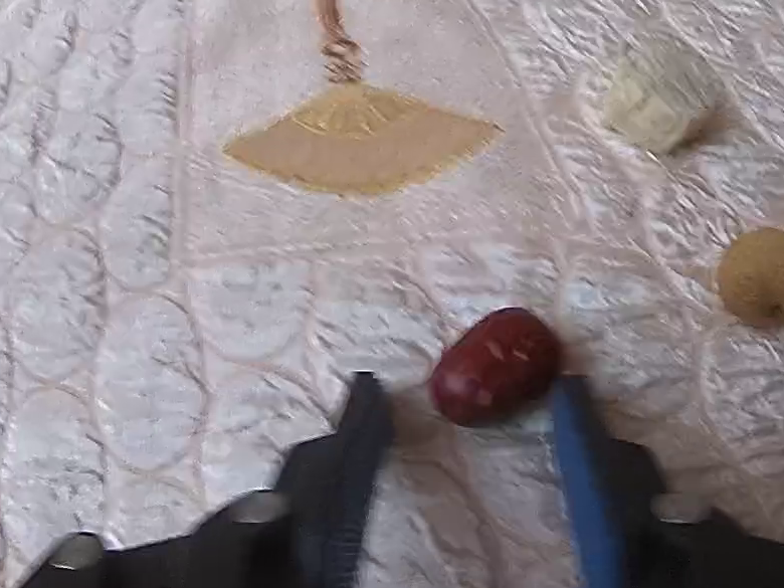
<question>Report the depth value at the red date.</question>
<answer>0.124 m.</answer>
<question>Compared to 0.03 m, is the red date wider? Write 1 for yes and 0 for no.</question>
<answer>0</answer>
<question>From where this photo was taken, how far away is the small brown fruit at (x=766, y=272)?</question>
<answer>0.131 m.</answer>
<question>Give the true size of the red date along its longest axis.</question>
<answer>0.029 m.</answer>
